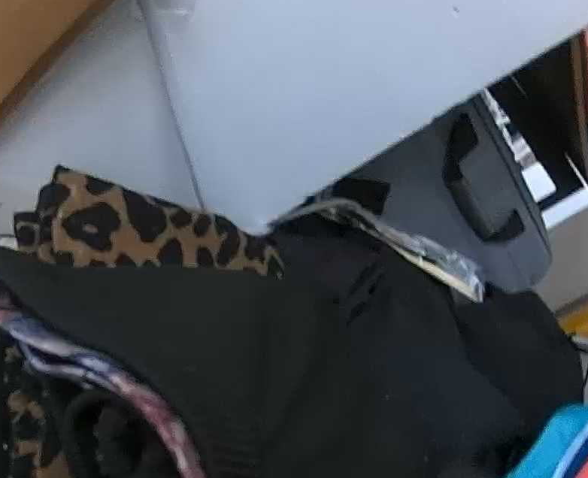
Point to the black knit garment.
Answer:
(259, 347)

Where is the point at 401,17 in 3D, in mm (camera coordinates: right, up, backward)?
(55, 106, -249)

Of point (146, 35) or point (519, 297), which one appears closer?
point (146, 35)

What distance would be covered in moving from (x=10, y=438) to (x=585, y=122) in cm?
55.2

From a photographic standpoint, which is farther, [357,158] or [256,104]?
[357,158]

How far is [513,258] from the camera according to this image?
650 millimetres

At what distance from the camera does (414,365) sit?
37.9 cm

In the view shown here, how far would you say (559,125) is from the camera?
22.93 inches

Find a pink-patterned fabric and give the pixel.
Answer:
[176, 445]

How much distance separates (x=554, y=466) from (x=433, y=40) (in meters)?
0.24

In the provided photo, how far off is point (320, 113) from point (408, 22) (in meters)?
0.07

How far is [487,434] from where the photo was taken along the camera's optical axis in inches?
13.68

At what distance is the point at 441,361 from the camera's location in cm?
39.0

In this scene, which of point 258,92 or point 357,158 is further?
point 357,158

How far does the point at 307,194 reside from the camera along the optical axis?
1.110 feet

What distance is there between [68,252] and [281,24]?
136 mm

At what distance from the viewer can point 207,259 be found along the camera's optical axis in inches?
10.46

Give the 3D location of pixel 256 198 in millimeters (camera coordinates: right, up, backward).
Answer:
(-22, 24, -327)

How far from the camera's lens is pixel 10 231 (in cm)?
27.5
